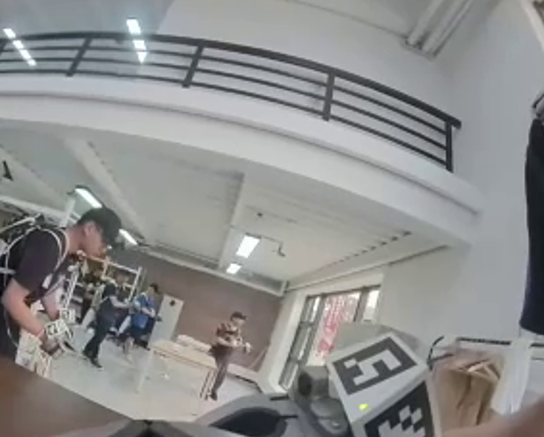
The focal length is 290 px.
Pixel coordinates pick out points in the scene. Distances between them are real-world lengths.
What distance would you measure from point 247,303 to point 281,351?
1193 millimetres

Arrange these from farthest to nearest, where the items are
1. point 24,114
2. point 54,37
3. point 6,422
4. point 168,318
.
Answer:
1. point 168,318
2. point 54,37
3. point 24,114
4. point 6,422

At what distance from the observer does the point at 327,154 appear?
7.800 ft

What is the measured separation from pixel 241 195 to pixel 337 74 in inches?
57.88

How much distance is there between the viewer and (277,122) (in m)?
2.27

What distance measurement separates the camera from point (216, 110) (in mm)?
2187

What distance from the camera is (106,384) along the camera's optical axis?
2920 millimetres

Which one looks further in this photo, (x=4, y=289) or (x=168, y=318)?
(x=168, y=318)

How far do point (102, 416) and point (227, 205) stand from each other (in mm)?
3463

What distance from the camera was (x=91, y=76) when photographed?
8.061 feet

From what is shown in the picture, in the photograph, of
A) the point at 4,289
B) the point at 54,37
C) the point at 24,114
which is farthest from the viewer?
the point at 54,37

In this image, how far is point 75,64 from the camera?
7.934ft

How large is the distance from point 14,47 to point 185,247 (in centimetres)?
430.5

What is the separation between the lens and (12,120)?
190.8 centimetres

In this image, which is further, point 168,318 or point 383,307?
point 168,318

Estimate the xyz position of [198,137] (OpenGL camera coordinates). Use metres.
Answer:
(-0.512, 0.619, -2.173)

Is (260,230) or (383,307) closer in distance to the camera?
(383,307)

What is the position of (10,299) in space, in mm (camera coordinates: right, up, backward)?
(-1068, -315, -844)

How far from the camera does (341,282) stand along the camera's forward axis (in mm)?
4911

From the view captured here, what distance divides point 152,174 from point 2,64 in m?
2.43

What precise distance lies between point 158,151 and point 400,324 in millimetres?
2778

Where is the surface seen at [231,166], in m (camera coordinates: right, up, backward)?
(-0.302, 0.414, -2.359)

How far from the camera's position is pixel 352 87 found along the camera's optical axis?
2.91 meters
